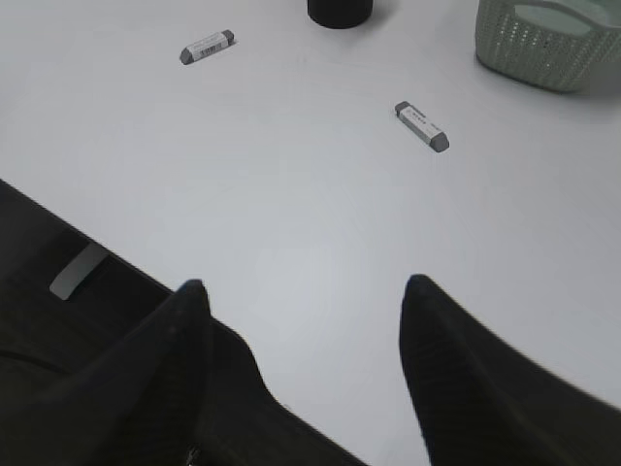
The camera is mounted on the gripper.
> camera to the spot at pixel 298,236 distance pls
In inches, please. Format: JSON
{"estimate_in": 15.6}
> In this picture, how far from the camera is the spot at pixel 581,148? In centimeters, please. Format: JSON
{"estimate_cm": 44.3}
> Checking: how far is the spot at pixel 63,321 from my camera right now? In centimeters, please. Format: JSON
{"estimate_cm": 109.4}
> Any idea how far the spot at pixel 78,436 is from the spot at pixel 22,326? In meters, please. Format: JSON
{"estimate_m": 1.226}
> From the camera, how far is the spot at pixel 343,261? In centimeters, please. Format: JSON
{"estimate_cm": 38.3}
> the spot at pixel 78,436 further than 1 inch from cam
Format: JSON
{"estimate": true}
